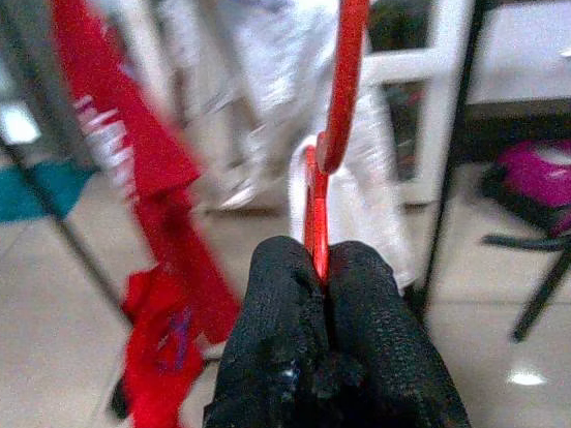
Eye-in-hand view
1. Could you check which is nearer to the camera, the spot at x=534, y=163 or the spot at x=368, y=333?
Between the spot at x=368, y=333 and the spot at x=534, y=163, the nearer to the camera turns out to be the spot at x=368, y=333.
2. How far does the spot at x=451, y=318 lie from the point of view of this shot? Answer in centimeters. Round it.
From where the picture was taken, the spot at x=451, y=318 is about 86 cm away.
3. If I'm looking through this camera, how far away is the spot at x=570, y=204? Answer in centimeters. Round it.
From the lens, the spot at x=570, y=204 is about 92 cm away.
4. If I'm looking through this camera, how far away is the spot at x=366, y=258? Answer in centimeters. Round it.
Judging by eye, the spot at x=366, y=258 is 8 cm from the camera.
